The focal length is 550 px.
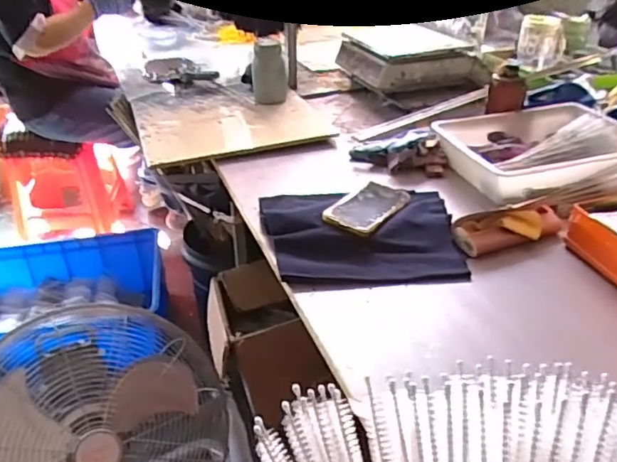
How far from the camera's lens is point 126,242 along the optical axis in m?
1.57

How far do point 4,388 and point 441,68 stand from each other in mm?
1067

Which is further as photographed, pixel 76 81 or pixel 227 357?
pixel 76 81

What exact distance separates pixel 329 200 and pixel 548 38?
77.4 centimetres

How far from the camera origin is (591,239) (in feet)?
2.45

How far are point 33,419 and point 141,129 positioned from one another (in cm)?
58.9

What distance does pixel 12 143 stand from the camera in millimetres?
1576

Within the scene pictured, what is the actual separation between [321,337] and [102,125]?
3.979 feet

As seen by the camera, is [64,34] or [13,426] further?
[64,34]

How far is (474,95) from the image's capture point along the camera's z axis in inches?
48.54

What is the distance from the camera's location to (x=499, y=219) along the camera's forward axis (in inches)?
31.63

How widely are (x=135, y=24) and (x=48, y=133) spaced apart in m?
0.54

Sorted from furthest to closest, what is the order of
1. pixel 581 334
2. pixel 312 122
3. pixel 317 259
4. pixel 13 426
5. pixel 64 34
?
pixel 64 34 > pixel 312 122 > pixel 13 426 > pixel 317 259 > pixel 581 334

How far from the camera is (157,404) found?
100.3 centimetres

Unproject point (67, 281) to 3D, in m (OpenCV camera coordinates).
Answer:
(-0.684, 0.143, 1.544)

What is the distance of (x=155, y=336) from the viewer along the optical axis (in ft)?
3.46

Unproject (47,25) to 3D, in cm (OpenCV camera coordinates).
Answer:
(-64.7, -51.1, 134.4)

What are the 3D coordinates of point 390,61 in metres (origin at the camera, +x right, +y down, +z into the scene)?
(0.179, -0.371, 1.217)

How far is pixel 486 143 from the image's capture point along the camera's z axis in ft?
3.39

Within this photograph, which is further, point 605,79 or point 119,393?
point 605,79

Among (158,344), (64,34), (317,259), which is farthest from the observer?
(64,34)

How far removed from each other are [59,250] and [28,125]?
0.38m

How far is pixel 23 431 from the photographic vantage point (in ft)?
2.96
